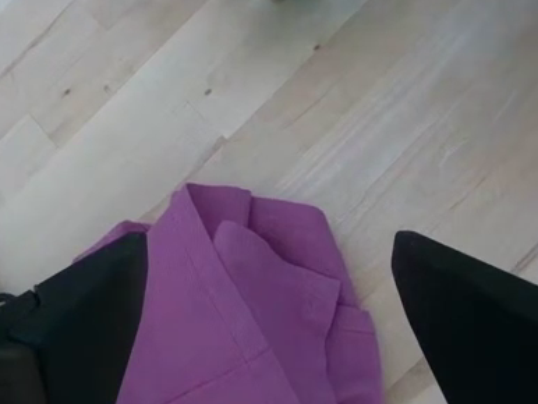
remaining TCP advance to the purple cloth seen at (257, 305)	103 millimeters
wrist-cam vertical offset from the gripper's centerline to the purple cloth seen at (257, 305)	Down 89 millimeters
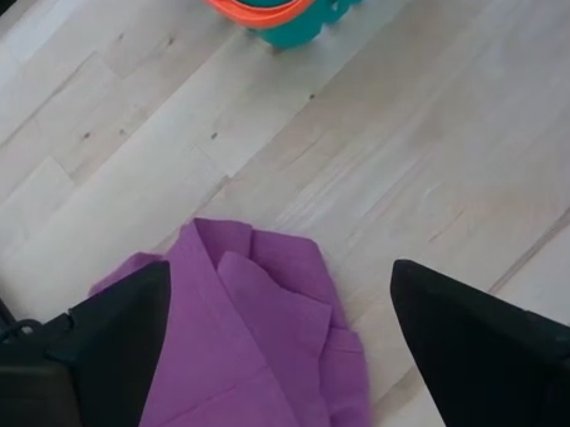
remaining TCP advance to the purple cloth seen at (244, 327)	100 millimeters
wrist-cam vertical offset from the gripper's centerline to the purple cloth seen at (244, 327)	Down 86 millimeters
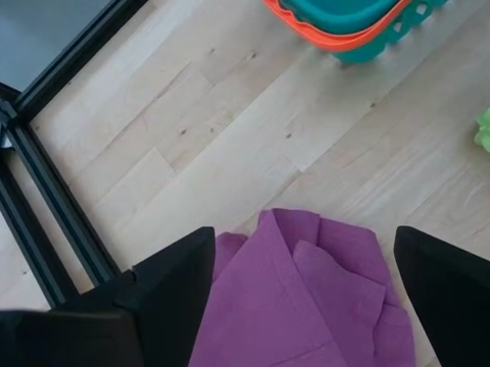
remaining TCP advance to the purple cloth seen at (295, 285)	97 millimeters
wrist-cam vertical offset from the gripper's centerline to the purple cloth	Down 89 millimeters
